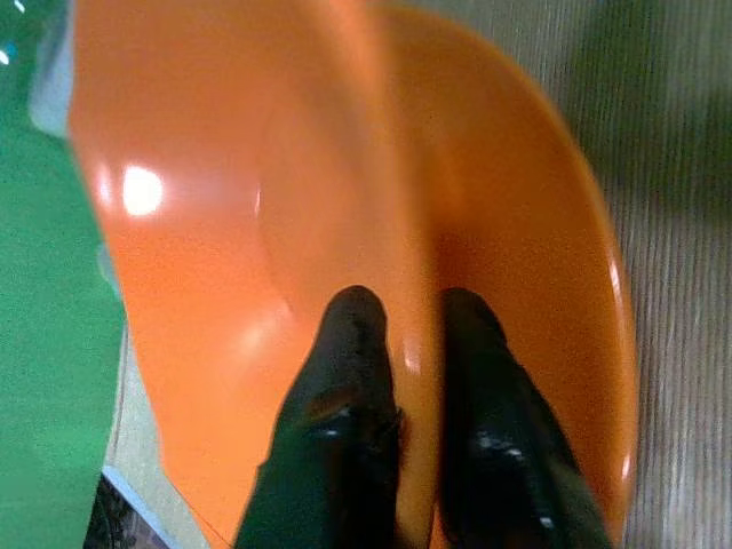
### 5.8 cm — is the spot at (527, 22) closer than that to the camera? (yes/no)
no

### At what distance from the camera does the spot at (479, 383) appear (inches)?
roughly 2.5 in

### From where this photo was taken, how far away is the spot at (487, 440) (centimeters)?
roughly 5.9 cm

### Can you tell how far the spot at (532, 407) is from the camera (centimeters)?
roughly 6.2 cm

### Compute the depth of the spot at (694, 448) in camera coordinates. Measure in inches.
roughly 3.7 in

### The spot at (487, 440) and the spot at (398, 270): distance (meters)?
roughly 0.028 m

